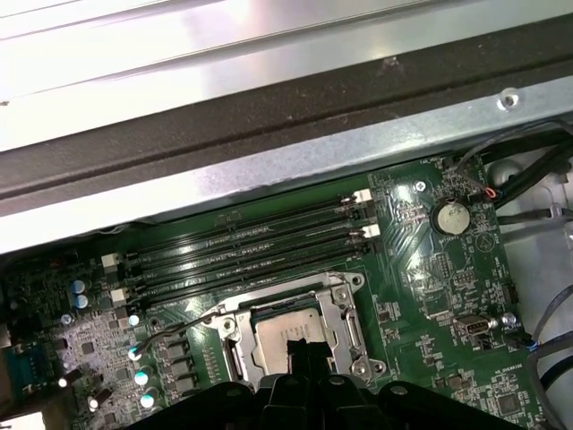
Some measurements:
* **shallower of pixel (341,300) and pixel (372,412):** pixel (372,412)
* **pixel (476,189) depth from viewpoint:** 22.0 cm
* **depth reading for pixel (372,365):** 21.7 cm
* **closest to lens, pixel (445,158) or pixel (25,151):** pixel (25,151)
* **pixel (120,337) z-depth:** 21.4 cm
